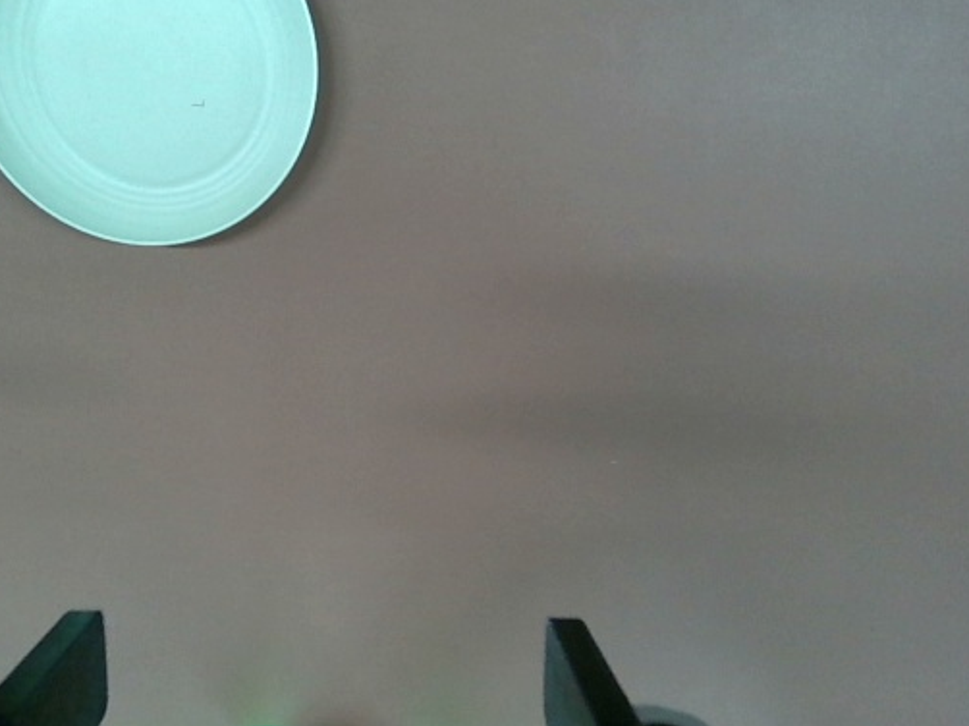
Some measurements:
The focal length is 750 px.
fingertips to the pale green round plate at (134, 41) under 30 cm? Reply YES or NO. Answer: NO
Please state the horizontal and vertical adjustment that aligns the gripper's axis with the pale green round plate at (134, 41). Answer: left 14.5 cm, then up 22.6 cm
